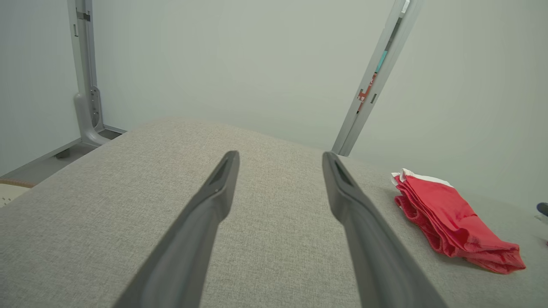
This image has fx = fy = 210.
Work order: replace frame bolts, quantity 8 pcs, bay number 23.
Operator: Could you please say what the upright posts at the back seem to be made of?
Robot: The upright posts seem to be made of metal.
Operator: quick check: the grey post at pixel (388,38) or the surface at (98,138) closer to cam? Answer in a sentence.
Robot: The grey post at pixel (388,38) is in front.
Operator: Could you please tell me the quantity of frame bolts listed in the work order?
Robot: The work order lists a quantity of 8 pcs.
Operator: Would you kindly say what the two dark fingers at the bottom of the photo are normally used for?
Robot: They are normally used for gripping and picking up objects.
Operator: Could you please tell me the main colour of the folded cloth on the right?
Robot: The folded cloth is mainly red.
